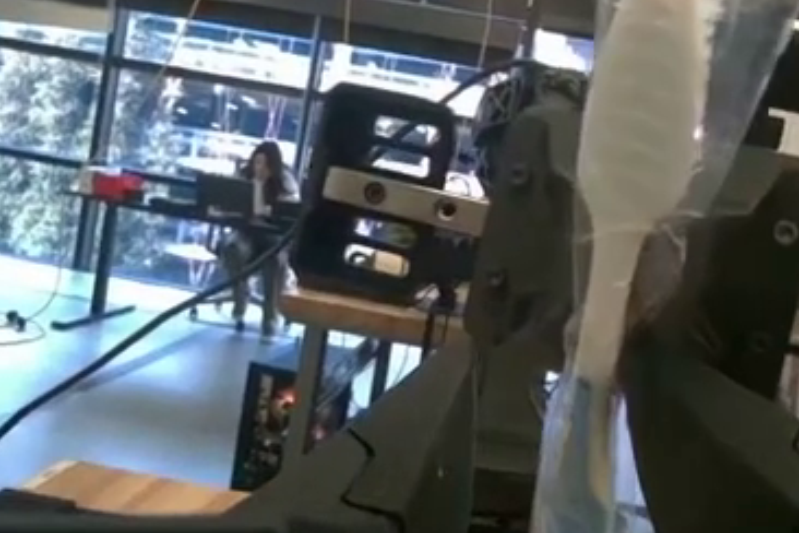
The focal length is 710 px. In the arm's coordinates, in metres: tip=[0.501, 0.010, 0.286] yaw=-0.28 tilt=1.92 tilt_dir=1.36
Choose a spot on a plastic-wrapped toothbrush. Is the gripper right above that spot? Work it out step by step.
Plastic-wrapped toothbrush: at (573, 472)
Spot straight below the gripper: (535, 477)
Error right in the picture ≈ 0.005 m
Error up in the picture ≈ -0.005 m
Picture right, in the arm's axes = (cos(yaw), sin(yaw)) = (cos(-0.28), sin(-0.28)) = (0.961, -0.276)
Picture up, in the arm's axes = (-sin(yaw), cos(yaw)) = (0.276, 0.961)
Move = error right × picture right + error up × picture up = 0.005 × (0.961, -0.276) + (-0.005) × (0.276, 0.961) = (0.003, -0.006) m
New position = tip + move = (0.501, 0.010) + (0.003, -0.006) = (0.504, 0.004) m
Distance to move = √(0.003² + (-0.006)²) = 0.007 m
Lined up (within 0.02 m)? 0.007 < 0.02, so yes
